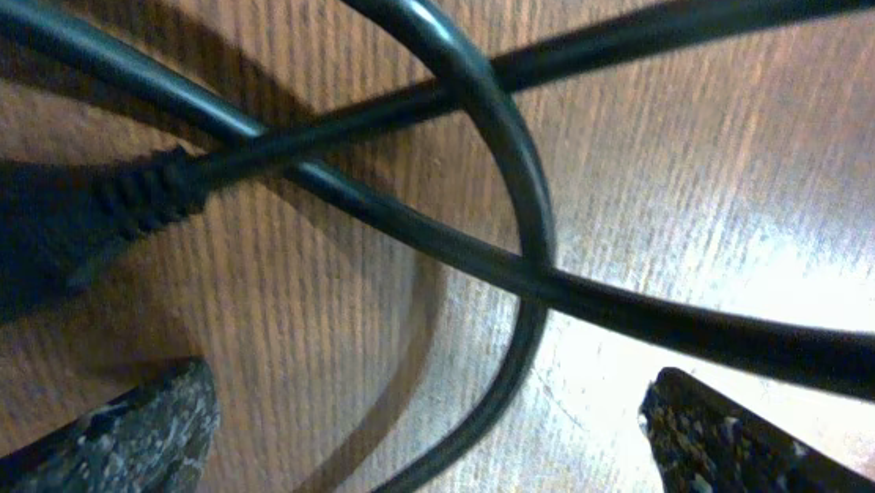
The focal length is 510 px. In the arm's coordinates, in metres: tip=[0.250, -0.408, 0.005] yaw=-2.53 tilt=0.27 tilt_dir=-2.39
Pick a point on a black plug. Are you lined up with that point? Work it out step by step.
Black plug: at (36, 222)
Spot straight below the gripper: (422, 350)
Error right in the picture ≈ -0.056 m
Error up in the picture ≈ 0.040 m
Picture right, in the arm's axes = (cos(yaw), sin(yaw)) = (cos(-2.53), sin(-2.53)) = (-0.819, -0.574)
Picture up, in the arm's axes = (-sin(yaw), cos(yaw)) = (0.574, -0.819)
Move = error right × picture right + error up × picture up = -0.056 × (-0.819, -0.574) + 0.040 × (0.574, -0.819) = (0.069, -0.001) m
Target = tip + move = (0.250, -0.408) + (0.069, -0.001) = (0.319, -0.409) m
Length of the move = √(0.069² + (-0.001)²) = 0.069 m
Lined up (within 0.02 m)? 0.069 ≥ 0.02, so no
